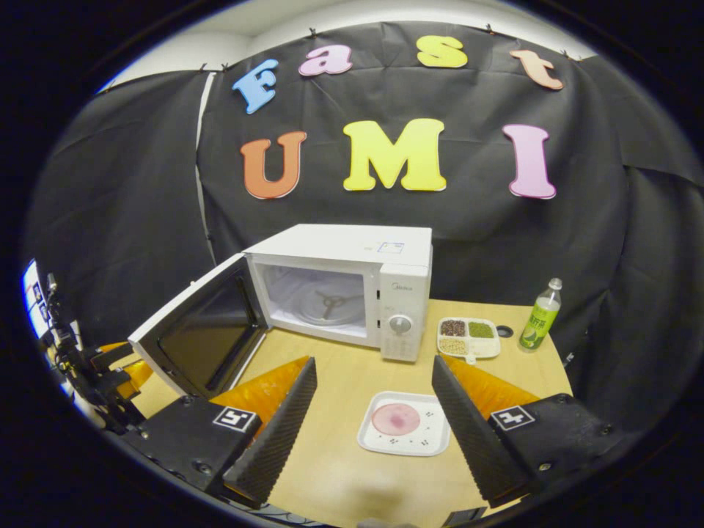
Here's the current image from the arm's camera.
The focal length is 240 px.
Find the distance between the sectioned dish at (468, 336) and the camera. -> It's roughly 0.517 m from the lens.
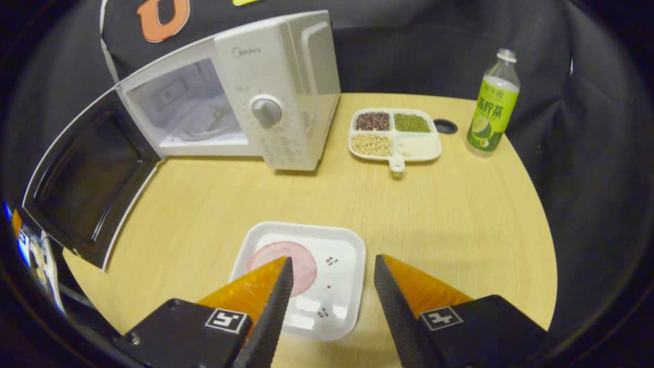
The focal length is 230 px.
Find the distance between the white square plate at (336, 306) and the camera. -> It's roughly 0.204 m from the lens.
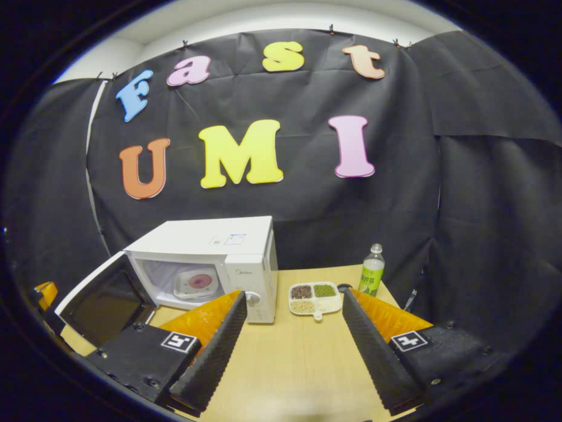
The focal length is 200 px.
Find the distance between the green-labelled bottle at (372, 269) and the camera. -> It's roughly 0.471 m from the lens.
